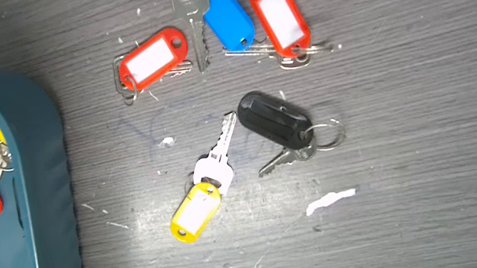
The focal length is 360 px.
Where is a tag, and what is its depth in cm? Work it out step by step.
Pixel: (273, 4)
Opposite edges: (261, 24), (296, 6)
Size in the image = sqrt((296 - 261)^2 + (24 - 6)^2) = 39 px
Physical size: about 2.2 cm
Distance = focal length * physical size / size in the image = 360 * 2.2 / 39 = 20.3 cm
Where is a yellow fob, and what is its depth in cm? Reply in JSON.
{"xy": [202, 201], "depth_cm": 24.6}
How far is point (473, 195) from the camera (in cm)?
21.9
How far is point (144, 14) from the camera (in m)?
0.23
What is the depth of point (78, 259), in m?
0.26
